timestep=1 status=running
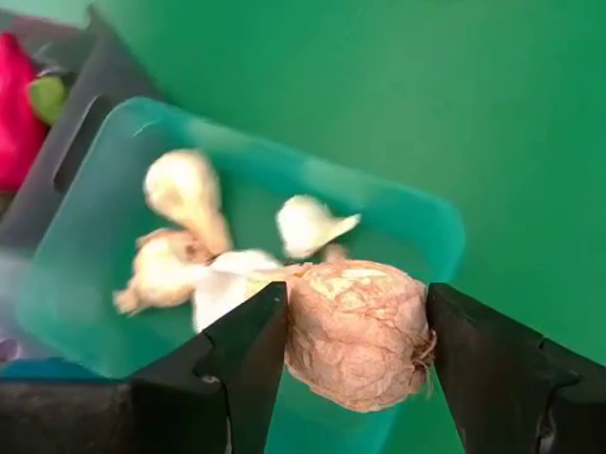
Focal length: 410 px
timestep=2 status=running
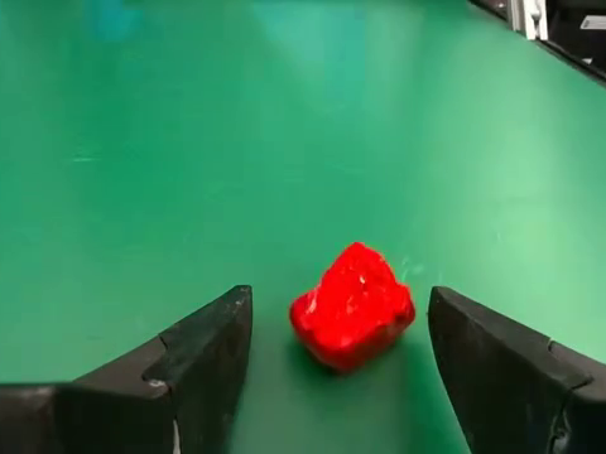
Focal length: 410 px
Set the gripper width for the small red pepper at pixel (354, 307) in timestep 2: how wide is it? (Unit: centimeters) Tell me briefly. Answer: 3.0cm or so.
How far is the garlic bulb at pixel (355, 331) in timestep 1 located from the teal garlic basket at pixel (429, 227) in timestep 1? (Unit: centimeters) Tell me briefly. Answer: Just about 14.0cm.
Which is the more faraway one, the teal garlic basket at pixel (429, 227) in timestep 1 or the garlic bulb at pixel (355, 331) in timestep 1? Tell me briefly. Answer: The teal garlic basket is more distant.
